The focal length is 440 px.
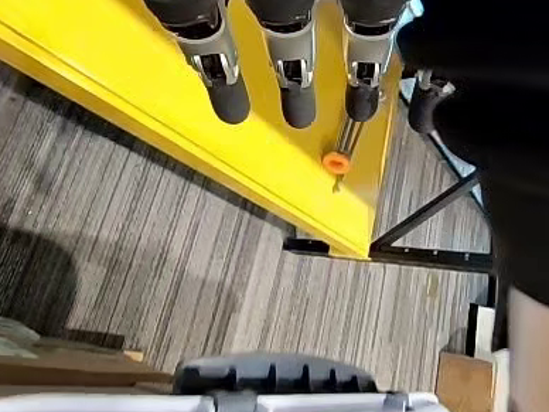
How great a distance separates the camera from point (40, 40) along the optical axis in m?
0.38

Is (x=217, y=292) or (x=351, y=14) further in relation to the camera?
(x=217, y=292)

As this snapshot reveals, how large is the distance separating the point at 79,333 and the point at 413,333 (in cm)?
96.8

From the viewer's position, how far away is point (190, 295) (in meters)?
0.69

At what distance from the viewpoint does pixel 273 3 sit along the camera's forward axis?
0.373ft

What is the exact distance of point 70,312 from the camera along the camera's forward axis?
55.7cm

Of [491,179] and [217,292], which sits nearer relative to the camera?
[491,179]

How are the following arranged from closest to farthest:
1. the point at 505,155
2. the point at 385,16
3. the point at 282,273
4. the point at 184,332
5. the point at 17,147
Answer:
the point at 505,155 → the point at 385,16 → the point at 17,147 → the point at 184,332 → the point at 282,273

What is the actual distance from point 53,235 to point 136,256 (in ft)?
0.36

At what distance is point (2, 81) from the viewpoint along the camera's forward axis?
1.733 ft

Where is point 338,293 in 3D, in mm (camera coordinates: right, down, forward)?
(147, 200, 982)

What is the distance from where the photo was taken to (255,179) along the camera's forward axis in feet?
1.87

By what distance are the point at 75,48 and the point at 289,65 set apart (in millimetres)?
303

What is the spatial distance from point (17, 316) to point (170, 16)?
0.51 metres

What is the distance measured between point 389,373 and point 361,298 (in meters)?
0.25

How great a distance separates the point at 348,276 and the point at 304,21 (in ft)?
3.01

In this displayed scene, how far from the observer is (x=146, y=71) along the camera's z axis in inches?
17.76

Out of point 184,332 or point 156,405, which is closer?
point 156,405

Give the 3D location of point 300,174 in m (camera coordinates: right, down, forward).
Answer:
(0.040, -0.045, 0.649)

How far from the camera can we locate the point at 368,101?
18.0 centimetres

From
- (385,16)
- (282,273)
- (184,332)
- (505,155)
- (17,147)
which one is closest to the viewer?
(505,155)

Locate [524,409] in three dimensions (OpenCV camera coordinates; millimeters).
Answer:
(45, 37, 75)

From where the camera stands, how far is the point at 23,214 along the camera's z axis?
0.53 metres
